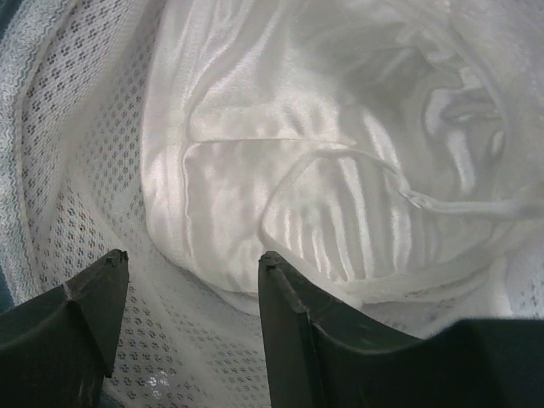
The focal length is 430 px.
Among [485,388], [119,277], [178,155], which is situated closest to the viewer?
[485,388]

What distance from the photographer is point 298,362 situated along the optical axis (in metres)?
0.082

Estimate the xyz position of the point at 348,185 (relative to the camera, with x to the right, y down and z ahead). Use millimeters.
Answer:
(34, -8, 203)

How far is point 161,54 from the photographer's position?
7.22 inches

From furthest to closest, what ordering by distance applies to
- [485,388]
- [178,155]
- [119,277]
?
1. [178,155]
2. [119,277]
3. [485,388]

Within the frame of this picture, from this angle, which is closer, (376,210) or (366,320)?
(366,320)

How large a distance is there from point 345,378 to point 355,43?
0.177 metres

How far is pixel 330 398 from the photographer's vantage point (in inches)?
2.50

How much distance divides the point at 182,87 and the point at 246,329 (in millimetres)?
114

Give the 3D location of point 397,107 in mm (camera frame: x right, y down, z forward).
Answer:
(57, -45, 210)

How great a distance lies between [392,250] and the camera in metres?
0.198

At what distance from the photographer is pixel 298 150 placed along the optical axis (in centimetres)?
20.3

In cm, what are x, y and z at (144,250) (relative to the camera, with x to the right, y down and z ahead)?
(-5.8, 2.1, 19.1)

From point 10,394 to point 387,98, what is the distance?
0.193 metres

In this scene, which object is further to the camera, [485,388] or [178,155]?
[178,155]

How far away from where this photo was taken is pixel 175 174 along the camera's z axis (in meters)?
0.193

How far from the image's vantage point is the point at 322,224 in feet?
0.657

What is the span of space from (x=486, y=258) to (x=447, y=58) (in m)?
0.090

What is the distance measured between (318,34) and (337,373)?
0.173 meters

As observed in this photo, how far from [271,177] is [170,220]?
50mm

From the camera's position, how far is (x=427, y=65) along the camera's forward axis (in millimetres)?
205

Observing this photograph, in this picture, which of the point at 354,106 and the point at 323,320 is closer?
the point at 323,320

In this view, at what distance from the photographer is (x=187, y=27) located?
7.24 inches
